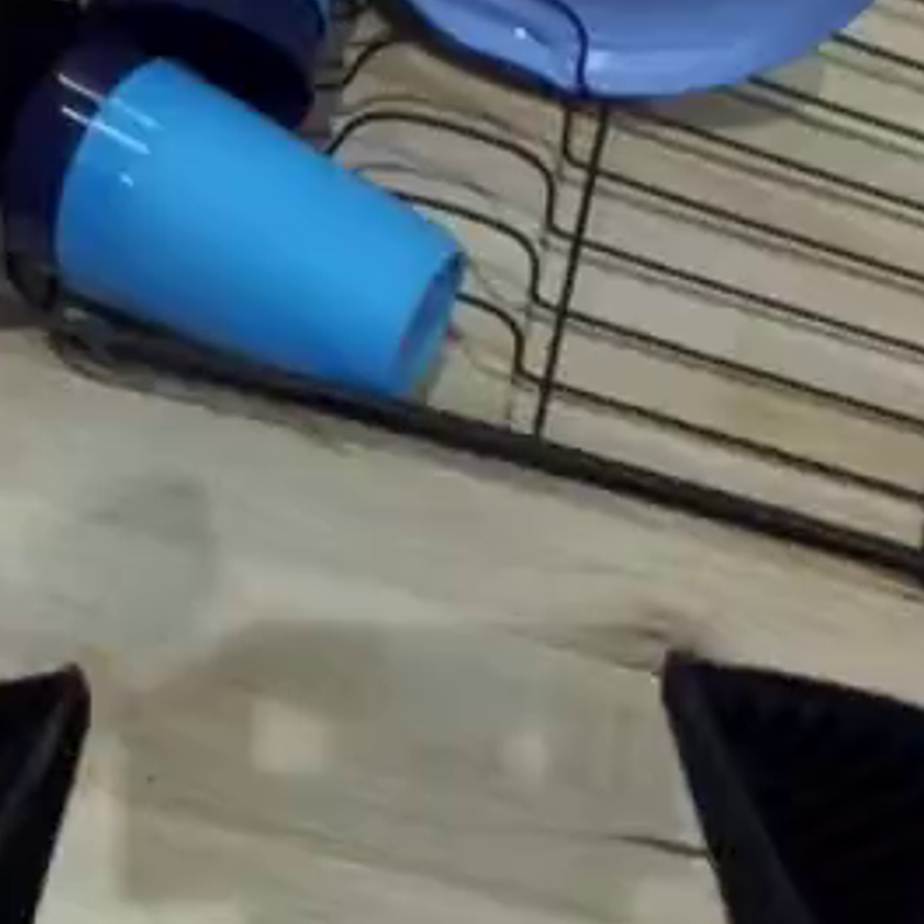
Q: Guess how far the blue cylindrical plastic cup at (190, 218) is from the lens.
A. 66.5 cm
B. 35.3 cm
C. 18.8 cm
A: B
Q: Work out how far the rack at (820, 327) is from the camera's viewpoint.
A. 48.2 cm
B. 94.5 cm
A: A
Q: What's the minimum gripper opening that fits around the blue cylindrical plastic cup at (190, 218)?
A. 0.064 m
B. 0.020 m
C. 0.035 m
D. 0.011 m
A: A
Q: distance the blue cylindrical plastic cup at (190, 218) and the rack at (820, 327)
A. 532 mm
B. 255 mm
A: B
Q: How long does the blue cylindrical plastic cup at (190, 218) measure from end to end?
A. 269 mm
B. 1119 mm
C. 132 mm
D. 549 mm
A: C
